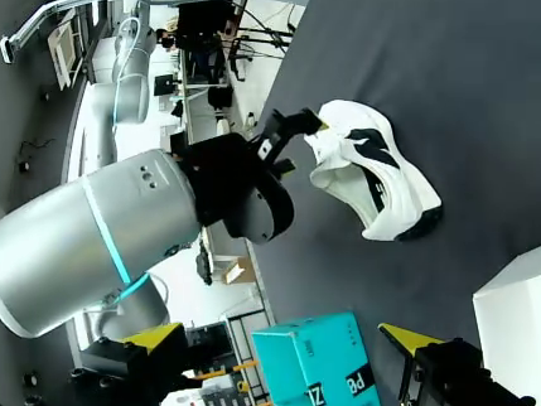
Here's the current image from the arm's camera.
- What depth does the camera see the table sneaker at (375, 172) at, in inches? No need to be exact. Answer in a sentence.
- Looking through the camera, the table sneaker at (375, 172) is about 13 in away.
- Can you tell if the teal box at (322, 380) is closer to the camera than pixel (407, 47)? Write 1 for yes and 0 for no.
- 0
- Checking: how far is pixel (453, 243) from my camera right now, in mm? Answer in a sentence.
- The depth of pixel (453, 243) is 303 mm.
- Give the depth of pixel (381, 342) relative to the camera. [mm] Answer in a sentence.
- From the lens, pixel (381, 342) is about 451 mm away.
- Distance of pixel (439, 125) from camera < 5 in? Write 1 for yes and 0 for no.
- 0
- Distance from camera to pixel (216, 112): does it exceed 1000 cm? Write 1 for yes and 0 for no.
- 0
